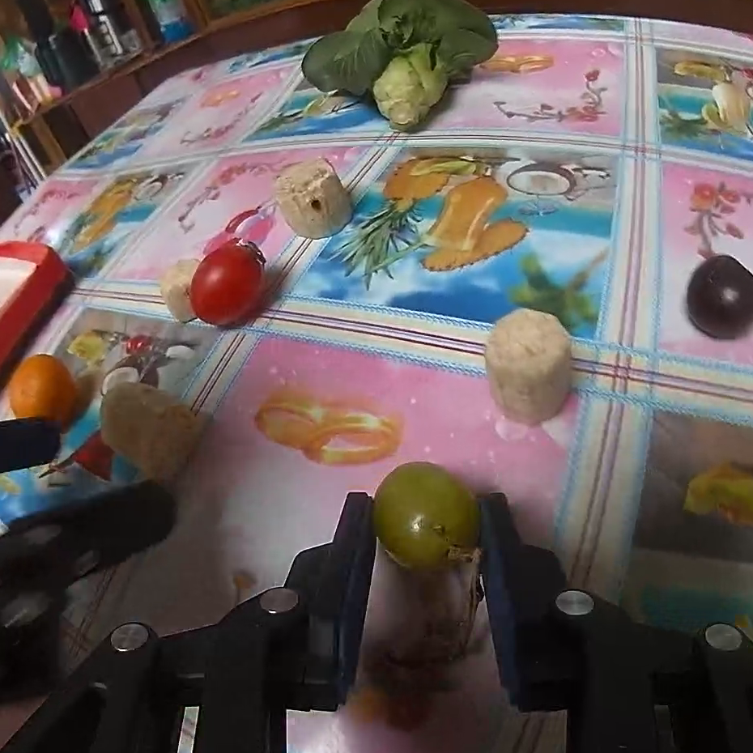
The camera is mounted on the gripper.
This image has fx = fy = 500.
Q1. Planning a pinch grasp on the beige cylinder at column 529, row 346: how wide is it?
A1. 2.3 centimeters

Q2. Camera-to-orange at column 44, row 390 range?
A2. 16.9 centimeters

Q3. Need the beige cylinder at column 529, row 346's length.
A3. 3.3 centimeters

